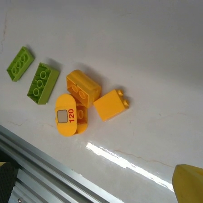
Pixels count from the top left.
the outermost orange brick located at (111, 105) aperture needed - 1.7 inches
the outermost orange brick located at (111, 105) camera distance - 9.5 inches
